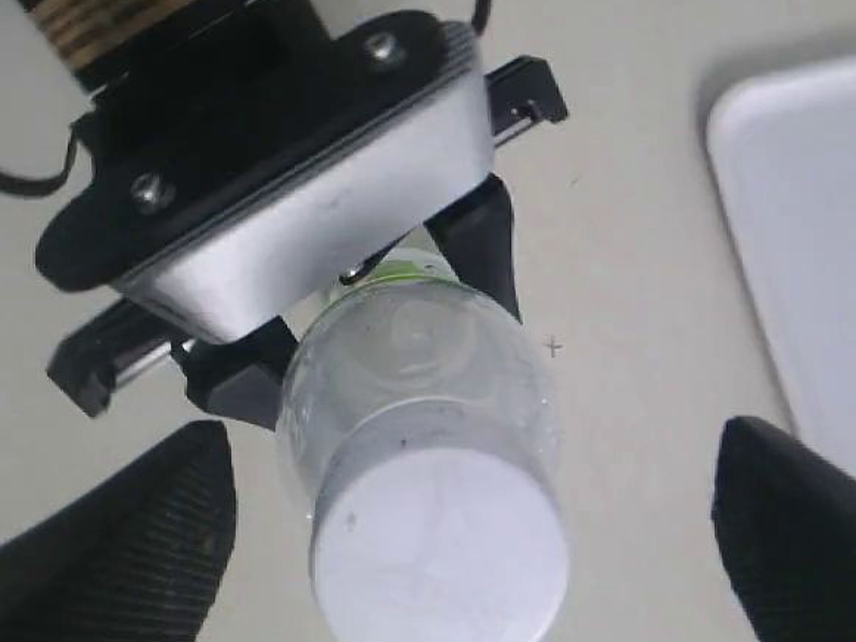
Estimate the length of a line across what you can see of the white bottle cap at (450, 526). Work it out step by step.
True span: about 3.8 cm
Endpoints: (314, 526), (562, 526)
Span in the image = 562 - 314 = 248 px
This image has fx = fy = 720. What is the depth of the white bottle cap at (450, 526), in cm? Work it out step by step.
Depth = focal length * true span / span in the image = 720 * 3.8 / 248 = 11.0 cm
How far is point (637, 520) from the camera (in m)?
0.349
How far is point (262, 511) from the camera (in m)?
0.328
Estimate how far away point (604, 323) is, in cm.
35.3
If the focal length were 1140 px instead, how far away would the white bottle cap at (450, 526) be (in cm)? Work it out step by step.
Depth = focal length * true span / span in the image = 1140 * 3.8 / 248 = 17.5 cm
